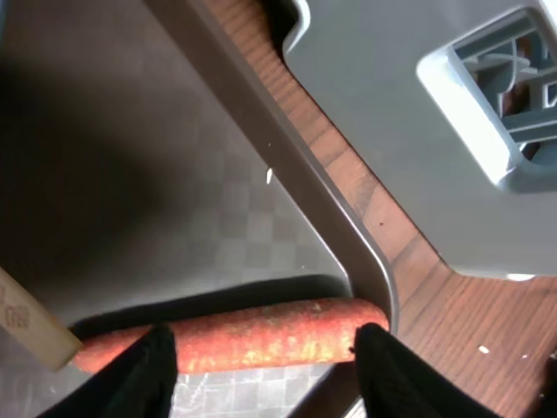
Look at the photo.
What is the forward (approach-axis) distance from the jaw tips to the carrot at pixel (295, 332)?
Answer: About 1.6 in along the axis.
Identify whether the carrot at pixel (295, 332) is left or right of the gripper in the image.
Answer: right
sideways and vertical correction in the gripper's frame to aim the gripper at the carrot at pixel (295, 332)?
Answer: It's 0.5 in to the right and 1.4 in down.
